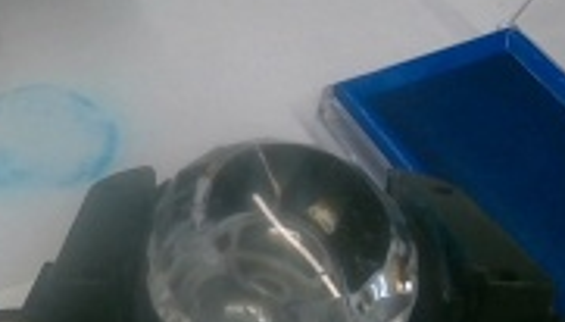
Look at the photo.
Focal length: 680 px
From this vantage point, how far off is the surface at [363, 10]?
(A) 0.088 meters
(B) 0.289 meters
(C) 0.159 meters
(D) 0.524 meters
B
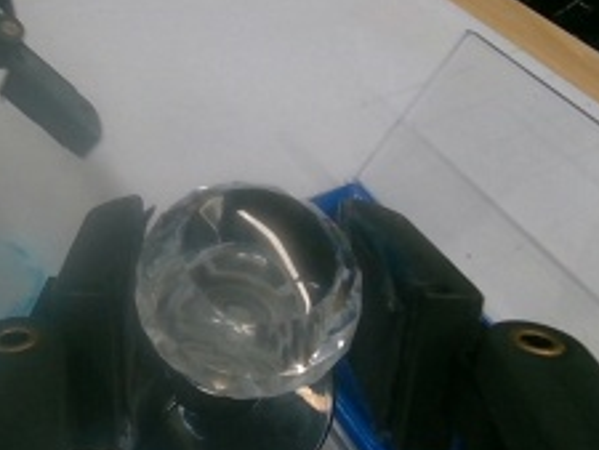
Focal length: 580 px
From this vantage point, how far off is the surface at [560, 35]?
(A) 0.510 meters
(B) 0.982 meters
A
